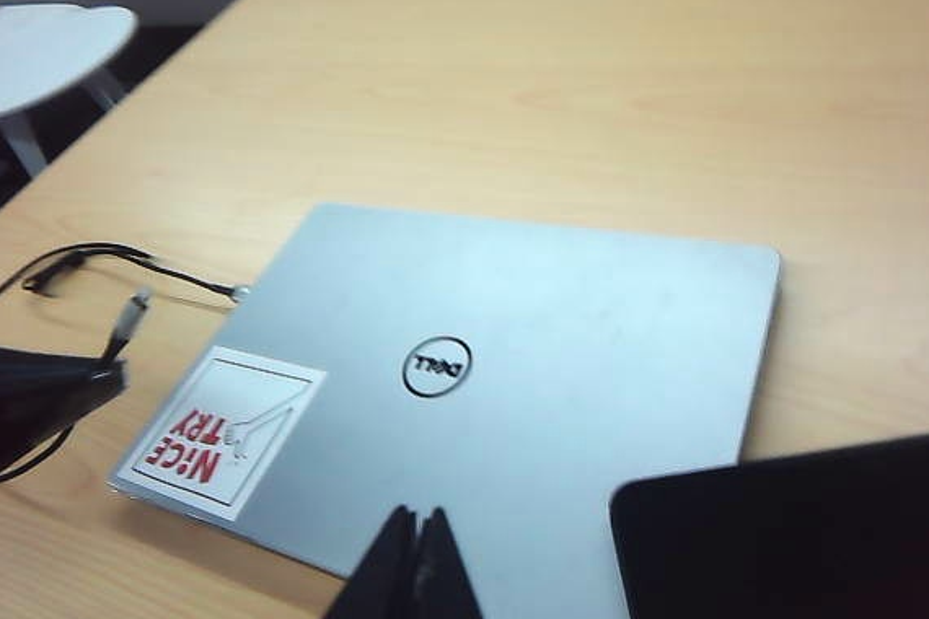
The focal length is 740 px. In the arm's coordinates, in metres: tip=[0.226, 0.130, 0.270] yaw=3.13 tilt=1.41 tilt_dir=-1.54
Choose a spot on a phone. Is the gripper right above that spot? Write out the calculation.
Phone: at (871, 543)
Spot straight below the gripper: below the picture
Gap right in the picture ≈ 0.107 m
Gap up in the picture ≈ 0.100 m
Picture right, in the arm's axes = (cos(yaw), sin(yaw)) = (cos(3.13), sin(3.13)) = (-1.000, 0.012)
Picture up, in the arm's axes = (-sin(yaw), cos(yaw)) = (-0.012, -1.000)
Move = gap right × picture right + gap up × picture up = 0.107 × (-1.000, 0.012) + 0.100 × (-0.012, -1.000) = (-0.108, -0.099) m
Goal = tip + move = (0.226, 0.130) + (-0.108, -0.099) = (0.118, 0.031) m
Distance to move = √((-0.108)² + (-0.099)²) = 0.147 m
Lined up (within 0.02 m)? 0.147 ≥ 0.02, so no
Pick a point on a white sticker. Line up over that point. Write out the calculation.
White sticker: at (206, 456)
Spot straight below the gripper: below the picture
Gap right in the picture ≈ -0.206 m
Gap up in the picture ≈ 0.180 m
Picture right, in the arm's axes = (cos(yaw), sin(yaw)) = (cos(3.13), sin(3.13)) = (-1.000, 0.012)
Picture up, in the arm's axes = (-sin(yaw), cos(yaw)) = (-0.012, -1.000)
Move = gap right × picture right + gap up × picture up = -0.206 × (-1.000, 0.012) + 0.180 × (-0.012, -1.000) = (0.204, -0.182) m
Goal = tip + move = (0.226, 0.130) + (0.204, -0.182) = (0.430, -0.052) m
Distance to move = √(0.204² + (-0.182)²) = 0.273 m
Already lined up (within 0.02 m)? 0.273 ≥ 0.02, so no
